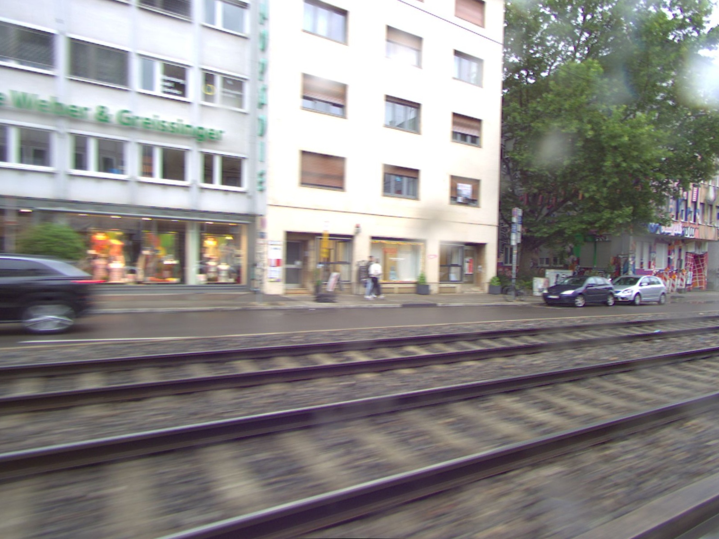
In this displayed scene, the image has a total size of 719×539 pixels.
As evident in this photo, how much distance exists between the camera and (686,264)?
1519 inches

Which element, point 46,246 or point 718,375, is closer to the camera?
point 718,375

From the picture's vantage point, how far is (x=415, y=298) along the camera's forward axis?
1929cm

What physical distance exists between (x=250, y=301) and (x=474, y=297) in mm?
10981

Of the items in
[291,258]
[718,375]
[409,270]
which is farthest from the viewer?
[409,270]

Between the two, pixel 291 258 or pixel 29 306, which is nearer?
pixel 29 306

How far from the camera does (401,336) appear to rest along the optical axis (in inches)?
339

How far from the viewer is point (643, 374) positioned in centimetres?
676

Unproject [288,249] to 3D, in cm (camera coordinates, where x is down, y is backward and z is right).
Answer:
(-85, -2008, -325)

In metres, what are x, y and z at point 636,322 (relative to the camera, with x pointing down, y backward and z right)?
(1.48, -12.86, 7.96)

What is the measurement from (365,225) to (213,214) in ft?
22.7

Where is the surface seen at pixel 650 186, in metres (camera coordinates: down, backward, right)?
(-5.28, -29.75, 19.31)

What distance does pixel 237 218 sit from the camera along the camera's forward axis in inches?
749

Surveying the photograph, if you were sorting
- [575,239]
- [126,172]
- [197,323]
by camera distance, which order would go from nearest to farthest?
[197,323]
[126,172]
[575,239]

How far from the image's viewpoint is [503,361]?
700 cm

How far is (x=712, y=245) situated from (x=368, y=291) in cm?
3991

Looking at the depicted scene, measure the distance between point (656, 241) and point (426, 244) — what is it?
24.2 metres

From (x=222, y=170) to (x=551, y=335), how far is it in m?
18.4

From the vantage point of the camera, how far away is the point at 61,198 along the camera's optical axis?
15454mm

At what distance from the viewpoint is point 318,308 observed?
15.4 m

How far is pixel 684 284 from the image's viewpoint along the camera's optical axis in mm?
38617

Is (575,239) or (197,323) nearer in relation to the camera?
(197,323)

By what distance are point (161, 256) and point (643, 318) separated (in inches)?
691
